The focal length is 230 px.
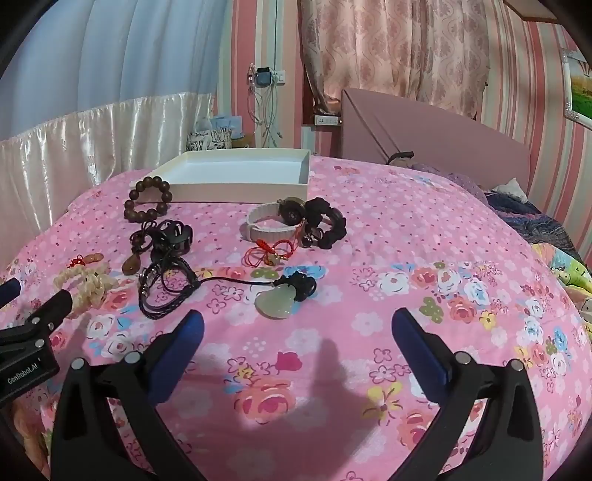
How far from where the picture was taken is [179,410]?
103 mm

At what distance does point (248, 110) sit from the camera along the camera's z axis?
1223 mm

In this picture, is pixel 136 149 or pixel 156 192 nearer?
pixel 156 192

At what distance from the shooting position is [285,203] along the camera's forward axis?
282 millimetres

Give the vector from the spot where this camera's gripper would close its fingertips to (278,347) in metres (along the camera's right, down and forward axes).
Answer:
(-0.015, 0.040, 0.024)

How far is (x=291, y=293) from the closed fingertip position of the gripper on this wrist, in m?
0.061

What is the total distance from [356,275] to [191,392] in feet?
0.588

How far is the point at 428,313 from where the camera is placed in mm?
175

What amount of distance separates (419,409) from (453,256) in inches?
8.11

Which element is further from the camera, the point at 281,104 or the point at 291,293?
the point at 281,104

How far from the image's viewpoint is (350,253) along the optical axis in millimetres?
250

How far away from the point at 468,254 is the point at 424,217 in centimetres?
9.5

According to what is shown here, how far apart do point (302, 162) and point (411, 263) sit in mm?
378

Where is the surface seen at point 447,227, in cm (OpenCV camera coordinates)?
(23.5, -2.3, 29.9)

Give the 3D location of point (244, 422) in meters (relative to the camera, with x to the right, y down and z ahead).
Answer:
(-0.031, 0.109, 0.104)

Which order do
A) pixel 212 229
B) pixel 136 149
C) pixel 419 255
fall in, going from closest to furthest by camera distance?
1. pixel 419 255
2. pixel 212 229
3. pixel 136 149

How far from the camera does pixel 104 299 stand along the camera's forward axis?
171 millimetres

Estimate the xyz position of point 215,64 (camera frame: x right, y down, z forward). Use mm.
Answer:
(-485, -1068, 987)

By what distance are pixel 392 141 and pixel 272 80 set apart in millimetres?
820

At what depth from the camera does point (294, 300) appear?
19.2cm

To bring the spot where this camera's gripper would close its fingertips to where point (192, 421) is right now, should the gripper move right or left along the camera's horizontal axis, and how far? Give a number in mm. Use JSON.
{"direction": "left", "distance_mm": 66}

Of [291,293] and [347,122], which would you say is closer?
[291,293]

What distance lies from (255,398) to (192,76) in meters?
1.064

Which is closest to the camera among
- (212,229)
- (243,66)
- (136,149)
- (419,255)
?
(419,255)

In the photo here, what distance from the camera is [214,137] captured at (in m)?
0.934

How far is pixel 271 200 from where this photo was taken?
0.341 metres

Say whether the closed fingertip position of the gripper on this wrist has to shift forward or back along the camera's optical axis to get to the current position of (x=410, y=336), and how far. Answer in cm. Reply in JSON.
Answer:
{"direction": "back", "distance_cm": 4.4}
